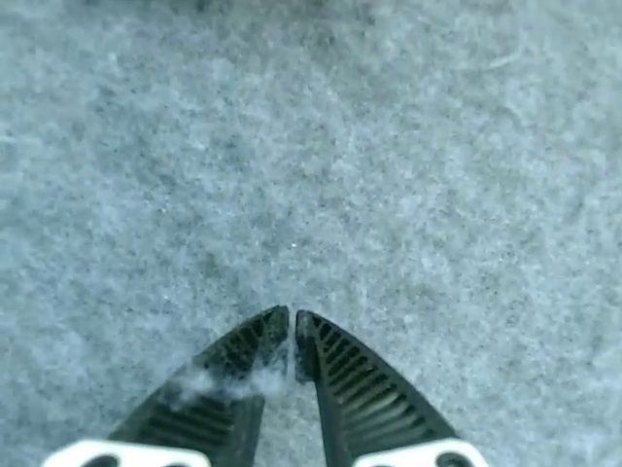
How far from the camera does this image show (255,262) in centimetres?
13.6

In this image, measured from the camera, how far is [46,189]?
0.433 ft

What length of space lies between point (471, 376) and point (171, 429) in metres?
0.10

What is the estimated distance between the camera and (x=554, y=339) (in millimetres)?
144

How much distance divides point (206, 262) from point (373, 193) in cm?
5.7

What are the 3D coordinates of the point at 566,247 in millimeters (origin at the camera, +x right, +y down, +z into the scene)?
(82, 5, 148)

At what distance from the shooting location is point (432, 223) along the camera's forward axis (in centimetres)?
14.4

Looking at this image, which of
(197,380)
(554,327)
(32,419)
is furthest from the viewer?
(554,327)

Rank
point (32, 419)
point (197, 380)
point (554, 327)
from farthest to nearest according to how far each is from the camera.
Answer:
point (554, 327), point (32, 419), point (197, 380)

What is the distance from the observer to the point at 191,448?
0.255 feet

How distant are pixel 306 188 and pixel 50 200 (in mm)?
77

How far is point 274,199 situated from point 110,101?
0.194ft

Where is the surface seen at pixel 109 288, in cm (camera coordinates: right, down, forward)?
(-6.3, 1.6, 13.0)

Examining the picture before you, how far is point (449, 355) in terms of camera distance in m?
0.14

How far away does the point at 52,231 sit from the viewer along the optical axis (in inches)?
5.15

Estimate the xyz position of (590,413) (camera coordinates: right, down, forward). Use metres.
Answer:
(0.087, 0.058, 0.143)

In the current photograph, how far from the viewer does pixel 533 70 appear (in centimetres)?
15.5

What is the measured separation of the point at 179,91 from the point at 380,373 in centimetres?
10.5

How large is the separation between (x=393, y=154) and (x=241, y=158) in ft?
0.16

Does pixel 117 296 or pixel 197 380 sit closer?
pixel 197 380

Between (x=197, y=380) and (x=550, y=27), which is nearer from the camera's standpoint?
(x=197, y=380)

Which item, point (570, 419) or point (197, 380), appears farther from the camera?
point (570, 419)

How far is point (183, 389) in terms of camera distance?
0.296ft
